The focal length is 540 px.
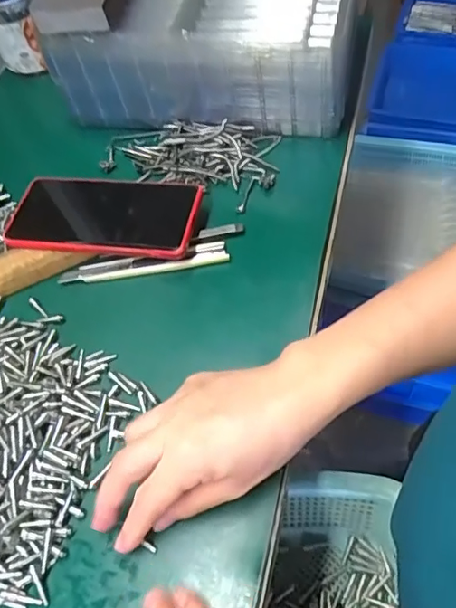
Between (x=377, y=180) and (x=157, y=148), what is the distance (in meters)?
0.43

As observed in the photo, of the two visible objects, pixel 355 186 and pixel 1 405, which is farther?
pixel 355 186

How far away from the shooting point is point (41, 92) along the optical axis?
0.63m

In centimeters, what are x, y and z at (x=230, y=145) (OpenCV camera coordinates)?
(0.2, -14.9, 50.1)

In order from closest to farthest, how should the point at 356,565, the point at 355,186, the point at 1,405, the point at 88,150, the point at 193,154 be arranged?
the point at 1,405
the point at 356,565
the point at 193,154
the point at 88,150
the point at 355,186

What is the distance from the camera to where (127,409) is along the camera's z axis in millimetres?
387

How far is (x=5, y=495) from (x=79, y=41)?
0.37 m

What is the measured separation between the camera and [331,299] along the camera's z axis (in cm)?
79.0

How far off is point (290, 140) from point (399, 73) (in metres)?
0.97

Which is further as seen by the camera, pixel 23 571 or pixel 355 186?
pixel 355 186

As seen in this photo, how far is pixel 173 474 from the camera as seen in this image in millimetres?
308

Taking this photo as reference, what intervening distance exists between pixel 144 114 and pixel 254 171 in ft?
0.41

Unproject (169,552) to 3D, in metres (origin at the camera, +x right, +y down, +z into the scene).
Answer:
(-0.036, 0.152, 0.339)

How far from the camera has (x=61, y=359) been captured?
41.5 centimetres

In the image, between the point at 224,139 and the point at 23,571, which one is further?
the point at 224,139

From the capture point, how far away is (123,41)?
1.490ft

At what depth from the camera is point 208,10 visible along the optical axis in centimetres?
46.1

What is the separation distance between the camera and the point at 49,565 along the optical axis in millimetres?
340

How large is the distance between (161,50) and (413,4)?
4.515 ft

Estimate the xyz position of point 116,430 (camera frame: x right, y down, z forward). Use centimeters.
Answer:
(-7.7, 8.7, 37.9)

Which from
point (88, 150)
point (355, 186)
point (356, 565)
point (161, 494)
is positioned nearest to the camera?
point (161, 494)

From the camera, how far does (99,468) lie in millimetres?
370

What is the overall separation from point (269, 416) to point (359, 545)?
21.4cm
